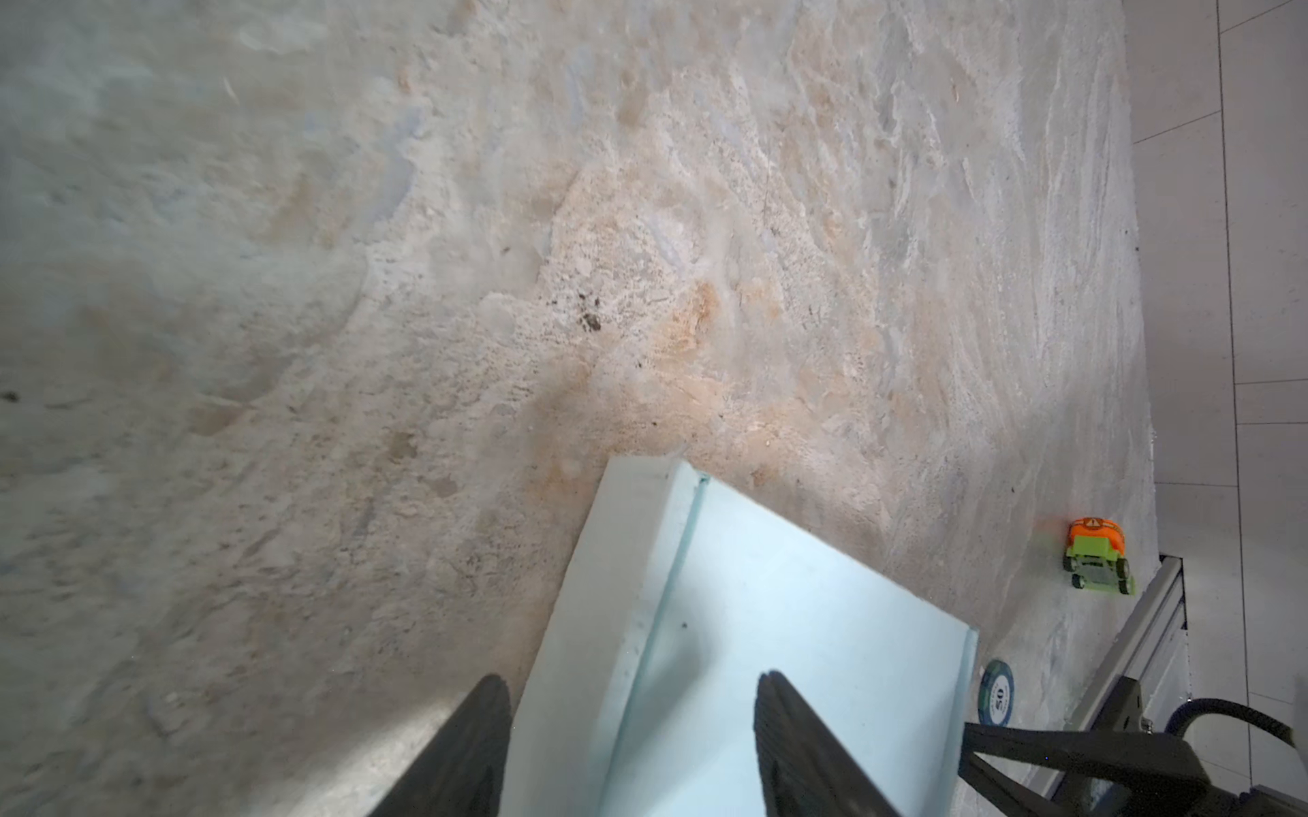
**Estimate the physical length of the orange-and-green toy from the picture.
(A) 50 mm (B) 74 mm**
A

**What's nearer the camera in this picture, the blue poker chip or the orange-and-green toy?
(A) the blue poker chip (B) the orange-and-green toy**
A

